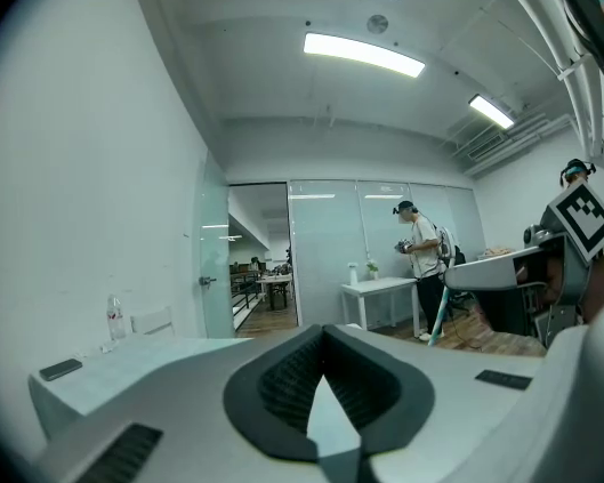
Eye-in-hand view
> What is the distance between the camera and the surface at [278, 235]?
13.8 feet
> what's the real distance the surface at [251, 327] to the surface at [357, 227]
8.5 feet
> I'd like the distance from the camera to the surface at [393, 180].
8.7 feet
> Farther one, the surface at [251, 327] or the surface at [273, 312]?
the surface at [273, 312]
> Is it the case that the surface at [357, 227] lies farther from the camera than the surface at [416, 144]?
no
